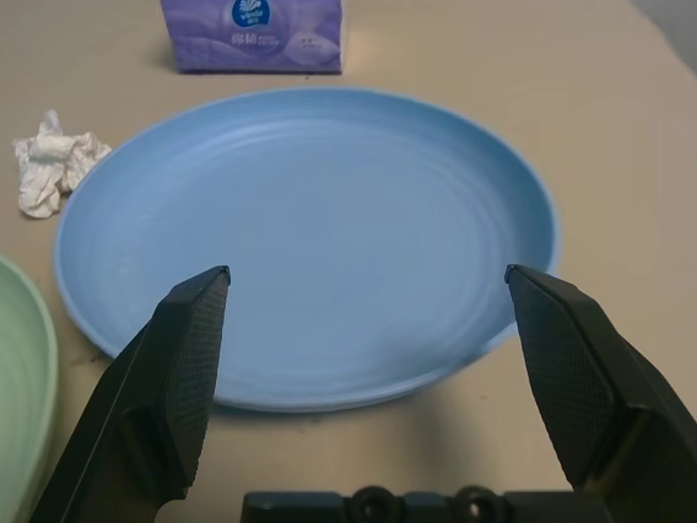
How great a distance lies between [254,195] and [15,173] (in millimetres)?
141

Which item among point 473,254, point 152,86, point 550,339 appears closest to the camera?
point 550,339

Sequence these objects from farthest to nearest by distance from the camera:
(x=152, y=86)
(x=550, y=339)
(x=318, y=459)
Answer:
(x=152, y=86) → (x=318, y=459) → (x=550, y=339)

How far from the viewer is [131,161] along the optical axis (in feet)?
0.76

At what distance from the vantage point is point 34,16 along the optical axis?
0.42 m

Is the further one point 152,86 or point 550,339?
point 152,86

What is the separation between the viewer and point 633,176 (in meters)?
0.27

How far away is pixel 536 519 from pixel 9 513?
0.487ft

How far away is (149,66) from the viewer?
35.9cm

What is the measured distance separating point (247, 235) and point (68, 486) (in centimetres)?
16.7

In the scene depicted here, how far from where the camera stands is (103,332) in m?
0.16

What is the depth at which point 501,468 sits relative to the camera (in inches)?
6.25

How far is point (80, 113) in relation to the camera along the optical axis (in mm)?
305

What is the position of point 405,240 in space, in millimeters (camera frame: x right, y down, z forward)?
(26, -10, 223)

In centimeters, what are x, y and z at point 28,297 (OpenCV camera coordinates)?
(-12.1, 1.4, 17.7)

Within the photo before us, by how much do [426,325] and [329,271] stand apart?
4.9cm

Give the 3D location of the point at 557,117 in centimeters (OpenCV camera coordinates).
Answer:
(13.3, -9.2, 31.0)

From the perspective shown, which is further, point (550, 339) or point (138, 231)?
point (138, 231)

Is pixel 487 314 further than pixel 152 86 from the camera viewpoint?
No

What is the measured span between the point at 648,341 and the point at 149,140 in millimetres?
241

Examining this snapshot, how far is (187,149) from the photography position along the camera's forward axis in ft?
0.83

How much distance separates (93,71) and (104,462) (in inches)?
14.34

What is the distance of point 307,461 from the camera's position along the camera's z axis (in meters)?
0.16
